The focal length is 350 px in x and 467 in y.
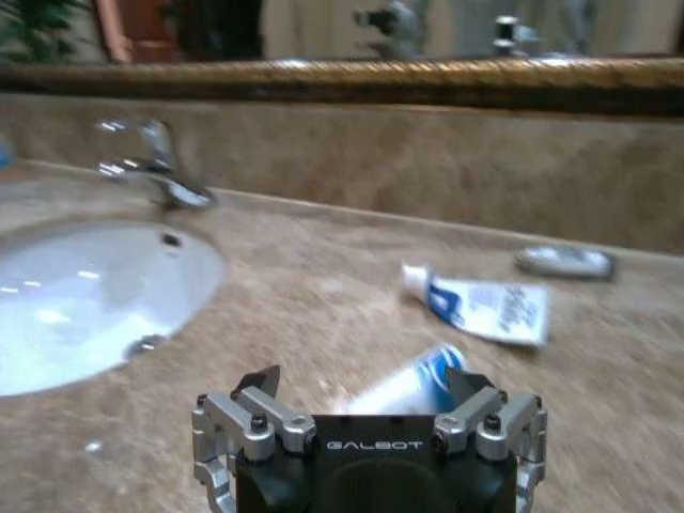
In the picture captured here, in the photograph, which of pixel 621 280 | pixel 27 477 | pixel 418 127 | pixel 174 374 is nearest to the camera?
pixel 27 477

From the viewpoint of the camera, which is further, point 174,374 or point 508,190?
point 508,190

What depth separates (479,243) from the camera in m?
0.49

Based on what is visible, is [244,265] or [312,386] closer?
[312,386]

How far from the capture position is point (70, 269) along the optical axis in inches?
21.69

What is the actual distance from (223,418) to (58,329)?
0.45 meters

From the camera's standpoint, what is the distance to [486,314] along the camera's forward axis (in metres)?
0.35

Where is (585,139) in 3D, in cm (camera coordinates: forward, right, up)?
(43.6, 30.3, 11.7)

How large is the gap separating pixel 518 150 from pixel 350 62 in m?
0.26

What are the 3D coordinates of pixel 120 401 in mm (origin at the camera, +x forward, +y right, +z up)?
(296, -192, -88)

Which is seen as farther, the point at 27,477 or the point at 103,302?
the point at 103,302

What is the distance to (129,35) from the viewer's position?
86.64 inches

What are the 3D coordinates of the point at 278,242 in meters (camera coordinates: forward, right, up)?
(0.518, -0.098, 0.024)

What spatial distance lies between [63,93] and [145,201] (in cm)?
36.1

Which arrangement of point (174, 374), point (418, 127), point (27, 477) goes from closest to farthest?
1. point (27, 477)
2. point (174, 374)
3. point (418, 127)

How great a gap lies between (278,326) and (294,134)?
0.31 m

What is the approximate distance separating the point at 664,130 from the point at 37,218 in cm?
96.3

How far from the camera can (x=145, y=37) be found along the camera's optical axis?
7.197 ft

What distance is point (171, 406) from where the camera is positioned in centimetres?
29.0

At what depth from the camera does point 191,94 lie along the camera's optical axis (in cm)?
65.5

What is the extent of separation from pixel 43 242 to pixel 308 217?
45.9 centimetres

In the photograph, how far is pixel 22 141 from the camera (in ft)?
2.98

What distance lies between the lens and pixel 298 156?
1.972ft
